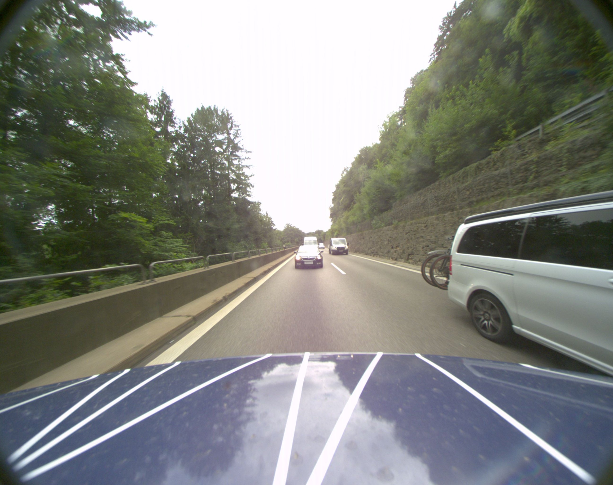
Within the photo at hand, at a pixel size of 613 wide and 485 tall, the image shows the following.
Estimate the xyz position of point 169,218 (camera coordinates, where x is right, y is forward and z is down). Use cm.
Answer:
(-1214, 1889, -232)

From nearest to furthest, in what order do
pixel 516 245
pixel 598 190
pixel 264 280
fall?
1. pixel 516 245
2. pixel 598 190
3. pixel 264 280

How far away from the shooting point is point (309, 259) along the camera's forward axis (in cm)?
1453

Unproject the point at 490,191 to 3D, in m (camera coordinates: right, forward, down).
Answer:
(8.13, 9.58, -2.38)

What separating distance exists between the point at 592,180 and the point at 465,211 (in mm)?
3907

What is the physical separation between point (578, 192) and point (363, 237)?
71.1 feet

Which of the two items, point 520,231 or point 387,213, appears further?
point 387,213

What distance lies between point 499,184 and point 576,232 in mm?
8714

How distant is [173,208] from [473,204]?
2346 cm

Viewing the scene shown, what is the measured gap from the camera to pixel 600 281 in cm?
200

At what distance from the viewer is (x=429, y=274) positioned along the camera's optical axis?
15.1 feet

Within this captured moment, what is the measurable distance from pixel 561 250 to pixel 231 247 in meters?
23.3

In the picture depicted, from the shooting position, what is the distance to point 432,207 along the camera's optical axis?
46.0ft

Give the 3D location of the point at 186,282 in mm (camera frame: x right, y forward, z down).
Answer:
(-3033, 5408, 943)

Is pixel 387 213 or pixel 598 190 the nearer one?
pixel 598 190

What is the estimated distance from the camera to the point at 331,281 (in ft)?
29.7

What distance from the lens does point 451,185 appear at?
12841 millimetres

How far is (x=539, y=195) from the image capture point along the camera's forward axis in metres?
6.72

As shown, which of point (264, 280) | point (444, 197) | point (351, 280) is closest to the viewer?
point (351, 280)

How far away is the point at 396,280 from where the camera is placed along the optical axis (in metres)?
8.72

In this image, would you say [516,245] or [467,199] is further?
[467,199]

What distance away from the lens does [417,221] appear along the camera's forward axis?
1403cm

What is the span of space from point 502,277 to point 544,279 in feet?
2.59
